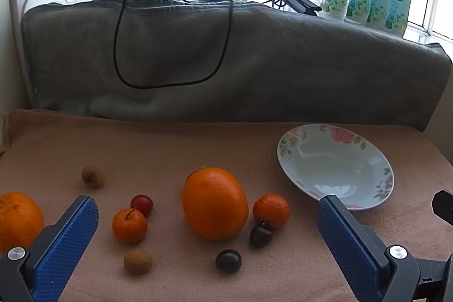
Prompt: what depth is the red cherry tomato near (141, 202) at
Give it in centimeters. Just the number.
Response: 27.1

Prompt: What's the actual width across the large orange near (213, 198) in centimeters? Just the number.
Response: 6.3

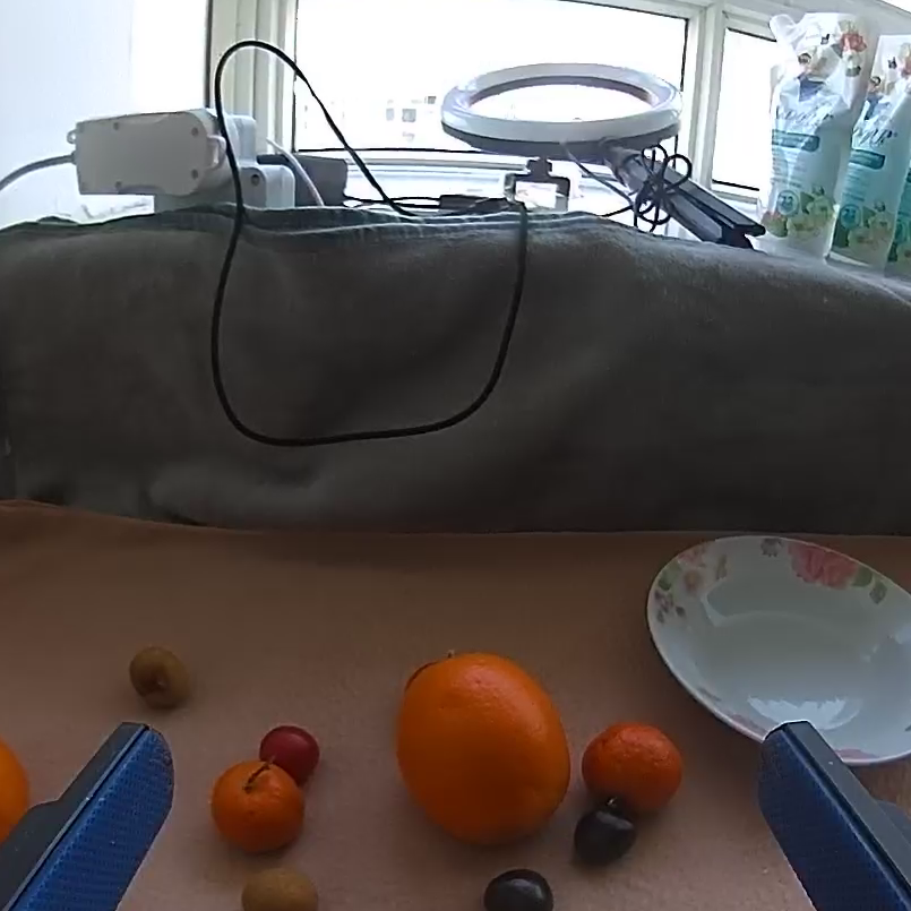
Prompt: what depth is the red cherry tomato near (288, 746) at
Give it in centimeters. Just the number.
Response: 27.4

